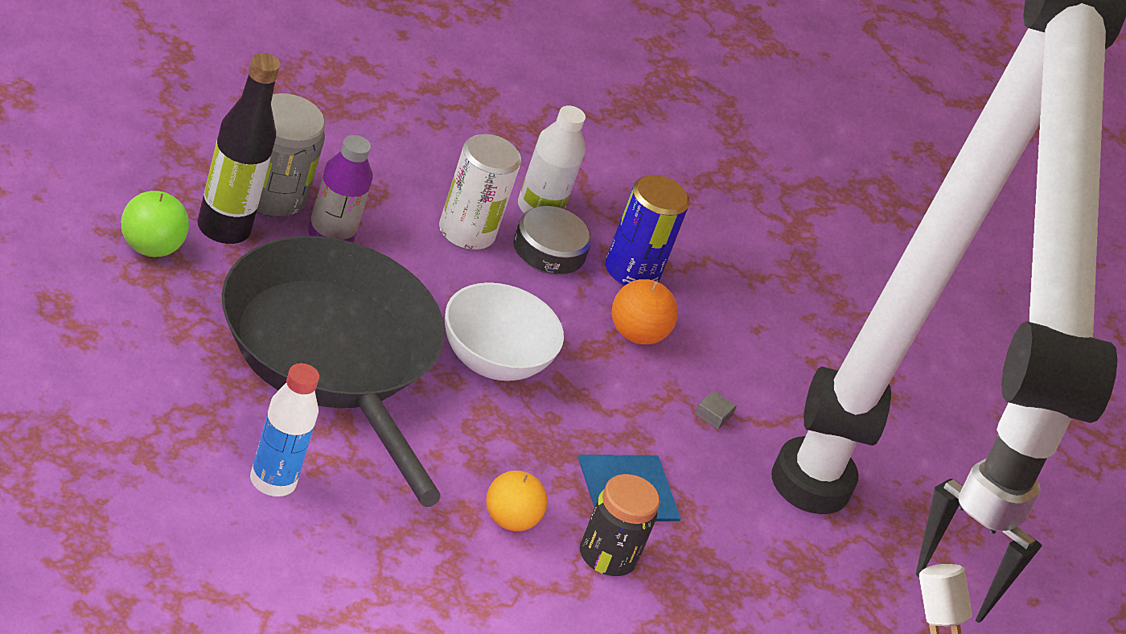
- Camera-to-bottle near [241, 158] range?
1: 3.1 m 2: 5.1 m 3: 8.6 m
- 1
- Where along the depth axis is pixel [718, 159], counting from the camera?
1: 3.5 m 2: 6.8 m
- 1
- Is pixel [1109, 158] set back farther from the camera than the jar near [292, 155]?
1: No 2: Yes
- 2
